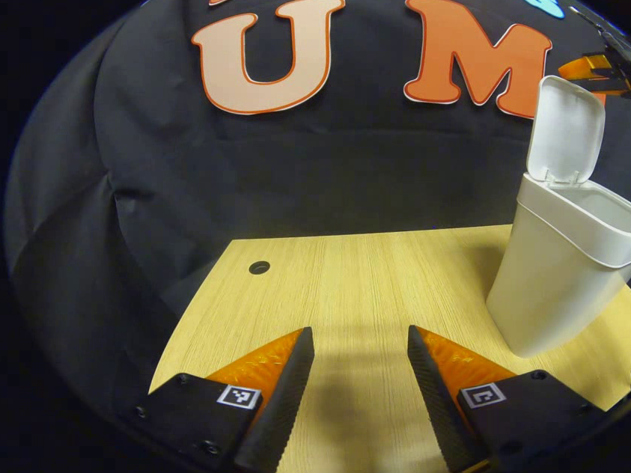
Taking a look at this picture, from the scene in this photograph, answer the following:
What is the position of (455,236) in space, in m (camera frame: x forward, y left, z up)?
(0.558, -0.369, -0.003)

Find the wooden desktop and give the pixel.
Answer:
(355, 284)

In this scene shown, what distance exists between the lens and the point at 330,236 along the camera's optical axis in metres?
0.637

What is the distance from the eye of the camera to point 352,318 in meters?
0.420

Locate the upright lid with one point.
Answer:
(566,132)

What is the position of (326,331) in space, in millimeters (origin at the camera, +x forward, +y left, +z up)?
(401, -15, -195)

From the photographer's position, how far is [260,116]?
1.378ft

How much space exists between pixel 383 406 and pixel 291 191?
20.20 inches

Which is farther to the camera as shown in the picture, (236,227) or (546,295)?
(236,227)

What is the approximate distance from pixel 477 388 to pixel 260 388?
9.0 cm

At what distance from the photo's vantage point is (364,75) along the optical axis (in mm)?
342

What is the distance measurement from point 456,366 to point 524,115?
604 millimetres

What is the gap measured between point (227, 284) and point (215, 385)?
503mm

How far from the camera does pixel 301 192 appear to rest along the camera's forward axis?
0.541 metres

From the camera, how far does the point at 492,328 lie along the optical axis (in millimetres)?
327

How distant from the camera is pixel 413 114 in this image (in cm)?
38.5

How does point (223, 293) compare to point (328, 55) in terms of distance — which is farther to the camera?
point (223, 293)

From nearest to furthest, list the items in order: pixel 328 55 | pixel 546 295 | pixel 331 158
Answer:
1. pixel 546 295
2. pixel 328 55
3. pixel 331 158

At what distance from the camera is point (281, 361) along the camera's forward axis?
110 millimetres
